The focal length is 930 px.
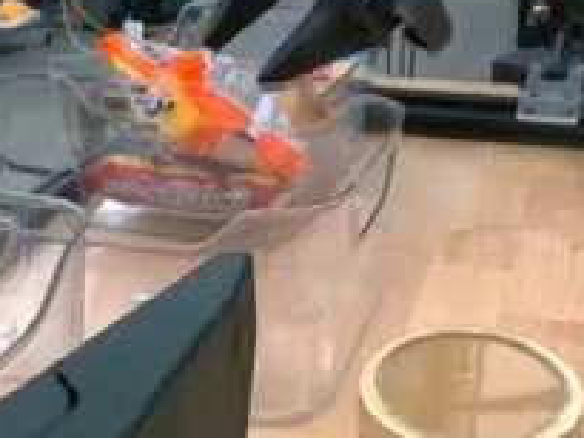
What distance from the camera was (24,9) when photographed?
4078 millimetres

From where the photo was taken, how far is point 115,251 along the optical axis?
1.910 ft

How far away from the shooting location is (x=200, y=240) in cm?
58.2

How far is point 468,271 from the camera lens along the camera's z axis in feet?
1.78

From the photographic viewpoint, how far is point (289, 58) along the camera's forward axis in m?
0.53

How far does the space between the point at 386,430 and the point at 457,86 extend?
26.19 inches

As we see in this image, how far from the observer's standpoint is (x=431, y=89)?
84.2cm

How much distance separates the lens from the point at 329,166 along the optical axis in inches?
24.45

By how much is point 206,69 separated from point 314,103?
0.10m

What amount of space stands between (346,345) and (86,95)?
250 mm

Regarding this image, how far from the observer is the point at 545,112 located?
0.75 metres

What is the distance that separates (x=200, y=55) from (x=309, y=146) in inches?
3.73

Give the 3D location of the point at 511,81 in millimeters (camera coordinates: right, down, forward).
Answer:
(221, -139, 908)

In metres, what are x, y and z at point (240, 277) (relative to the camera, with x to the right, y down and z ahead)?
(-0.005, 0.006, 0.098)

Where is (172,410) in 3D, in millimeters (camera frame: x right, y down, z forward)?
(-9, 15, 76)

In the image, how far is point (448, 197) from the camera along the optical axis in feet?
2.11
